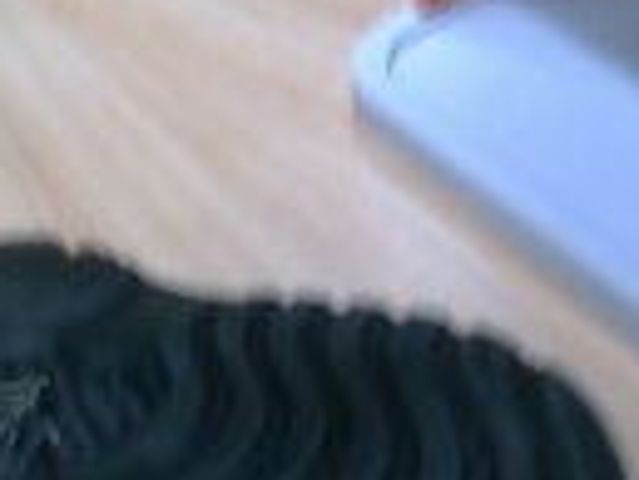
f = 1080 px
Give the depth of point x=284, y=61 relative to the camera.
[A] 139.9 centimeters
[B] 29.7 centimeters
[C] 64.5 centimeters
[B] 29.7 centimeters
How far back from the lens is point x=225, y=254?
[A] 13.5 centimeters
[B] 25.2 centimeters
[B] 25.2 centimeters
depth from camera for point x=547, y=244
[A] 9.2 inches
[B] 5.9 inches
[A] 9.2 inches
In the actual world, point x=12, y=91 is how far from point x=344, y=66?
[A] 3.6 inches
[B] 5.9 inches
[A] 3.6 inches
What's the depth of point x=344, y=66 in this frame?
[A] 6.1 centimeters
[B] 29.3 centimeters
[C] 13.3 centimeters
[B] 29.3 centimeters
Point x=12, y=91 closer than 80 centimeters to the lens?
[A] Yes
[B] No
[A] Yes
